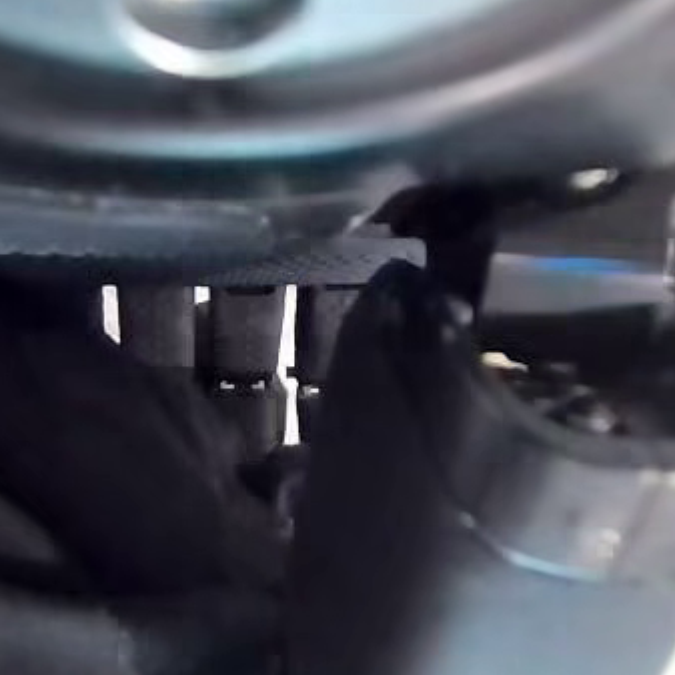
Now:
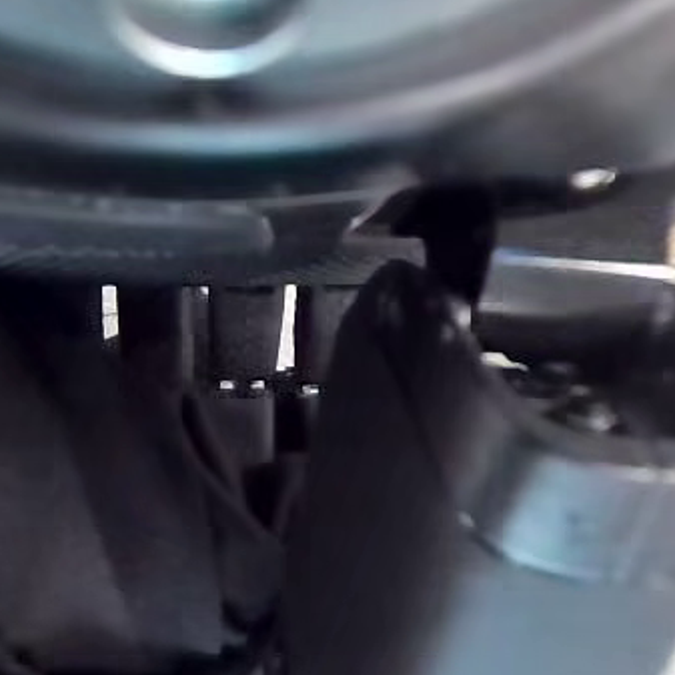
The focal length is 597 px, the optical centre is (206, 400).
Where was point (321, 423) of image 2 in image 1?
on the gripper
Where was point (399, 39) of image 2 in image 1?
moved
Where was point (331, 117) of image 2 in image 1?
moved
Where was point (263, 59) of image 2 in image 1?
moved
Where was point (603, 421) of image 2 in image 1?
on the gripper
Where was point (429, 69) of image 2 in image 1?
moved
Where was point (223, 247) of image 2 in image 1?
on the gripper
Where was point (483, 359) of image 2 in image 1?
on the gripper
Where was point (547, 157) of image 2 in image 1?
on the gripper
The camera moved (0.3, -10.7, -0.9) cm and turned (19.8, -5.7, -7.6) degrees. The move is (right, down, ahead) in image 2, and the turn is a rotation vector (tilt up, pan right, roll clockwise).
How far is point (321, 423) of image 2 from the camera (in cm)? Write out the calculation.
In image 1: it moves with the camera, so can't triangulate
Estimated depth ≈ 6.5 cm
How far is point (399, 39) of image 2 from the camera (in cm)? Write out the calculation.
In image 1: it moved, so can't triangulate
Estimated depth ≈ 4.0 cm
